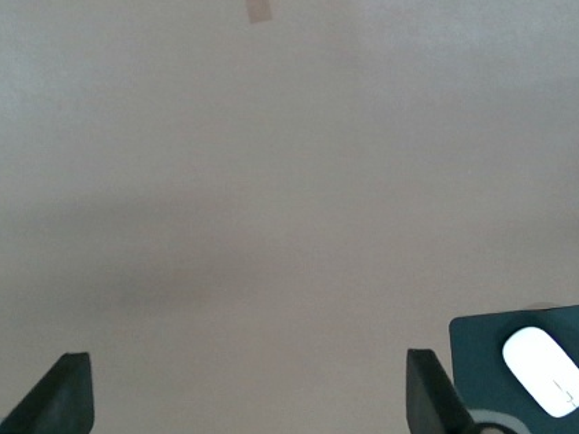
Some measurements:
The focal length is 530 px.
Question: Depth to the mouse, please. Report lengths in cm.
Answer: 56.5 centimeters.

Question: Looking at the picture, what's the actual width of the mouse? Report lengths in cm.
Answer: 5.7 centimeters.

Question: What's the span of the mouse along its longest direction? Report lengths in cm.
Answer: 10.7 centimeters.

